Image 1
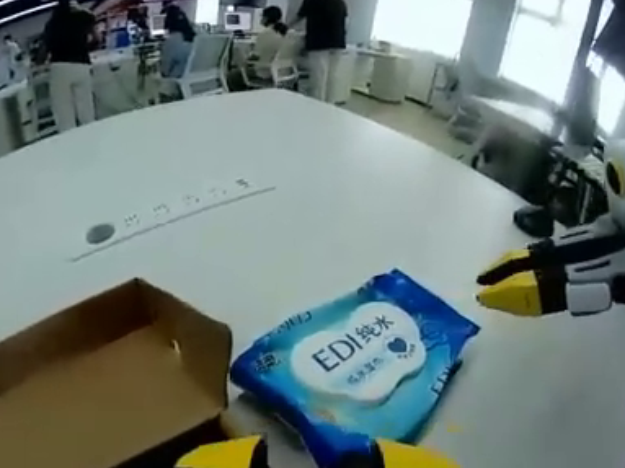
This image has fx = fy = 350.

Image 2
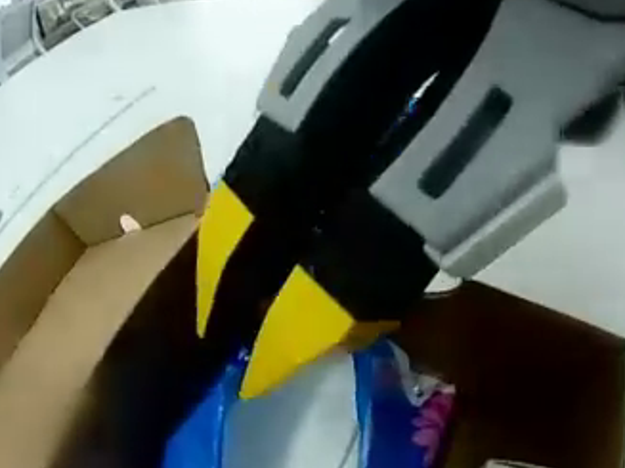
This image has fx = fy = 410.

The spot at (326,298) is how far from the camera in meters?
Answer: 0.087 meters
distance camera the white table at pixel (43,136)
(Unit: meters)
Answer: 0.412 meters
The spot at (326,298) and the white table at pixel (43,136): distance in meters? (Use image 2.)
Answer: 0.494 meters
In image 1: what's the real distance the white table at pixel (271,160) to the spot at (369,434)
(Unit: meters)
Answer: 0.472 meters
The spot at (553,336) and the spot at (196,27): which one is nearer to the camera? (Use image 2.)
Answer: the spot at (553,336)
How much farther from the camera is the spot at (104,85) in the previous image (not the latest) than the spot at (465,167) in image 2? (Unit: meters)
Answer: 2.091 meters
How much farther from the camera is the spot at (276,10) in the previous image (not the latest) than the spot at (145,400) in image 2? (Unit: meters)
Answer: 2.473 meters
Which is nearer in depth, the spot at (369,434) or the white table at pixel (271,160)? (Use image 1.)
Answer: the spot at (369,434)
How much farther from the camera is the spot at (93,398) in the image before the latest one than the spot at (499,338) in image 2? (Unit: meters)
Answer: 0.036 meters
